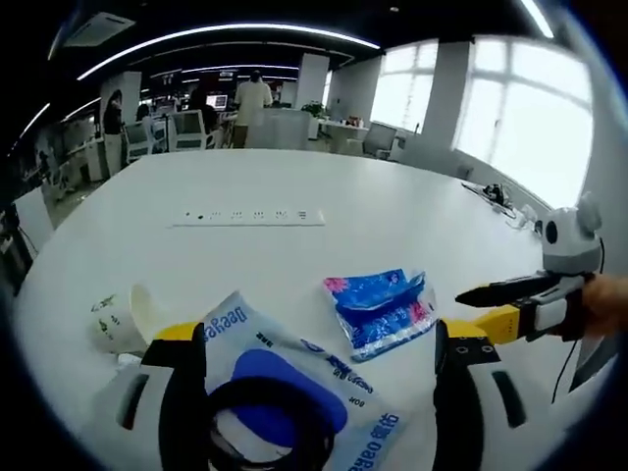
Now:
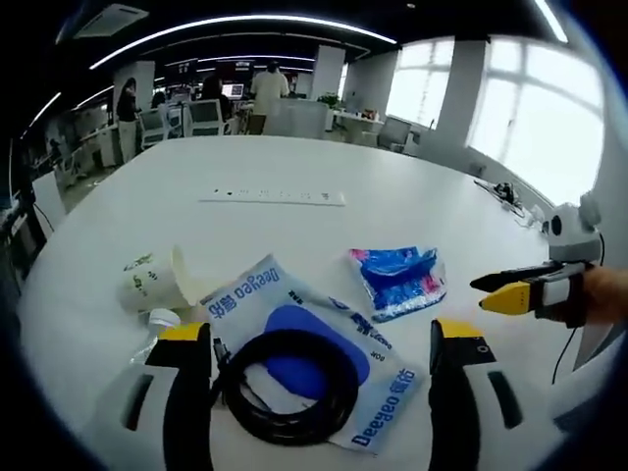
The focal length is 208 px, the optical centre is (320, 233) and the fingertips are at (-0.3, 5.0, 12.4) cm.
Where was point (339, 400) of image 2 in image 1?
[312, 451]
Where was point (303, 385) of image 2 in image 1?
[276, 433]
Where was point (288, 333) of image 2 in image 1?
[256, 380]
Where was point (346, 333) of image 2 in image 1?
[321, 378]
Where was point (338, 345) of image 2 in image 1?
[310, 394]
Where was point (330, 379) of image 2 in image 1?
[302, 429]
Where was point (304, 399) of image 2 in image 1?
[278, 447]
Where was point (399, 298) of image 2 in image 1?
[382, 333]
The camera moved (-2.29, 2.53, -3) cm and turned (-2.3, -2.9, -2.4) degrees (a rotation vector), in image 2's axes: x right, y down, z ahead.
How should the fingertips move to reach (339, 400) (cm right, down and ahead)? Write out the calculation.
Match in image 1: (312, 451)
Lens distortion: too large to triangulate
Estimated depth: about 13.0 cm
Right of the camera: about 1.6 cm
Down from the camera: about 13.9 cm
Offset = (right, down, depth) - fingertips = (1.6, 13.9, 13.0) - (-0.3, 5.0, 12.4) = (1.9, 8.9, 0.6) cm
Is that point where the fingertips would close? no
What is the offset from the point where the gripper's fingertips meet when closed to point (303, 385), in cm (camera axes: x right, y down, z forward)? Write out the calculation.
Match in image 1: (276, 433)
Lens distortion: too large to triangulate
Estimated depth: about 14.2 cm
Right of the camera: about -1.4 cm
Down from the camera: about 13.0 cm
Offset = (right, down, depth) - fingertips = (-1.4, 13.0, 14.2) - (-0.3, 5.0, 12.4) = (-1.1, 8.0, 1.8) cm
Is that point where the fingertips would close? no
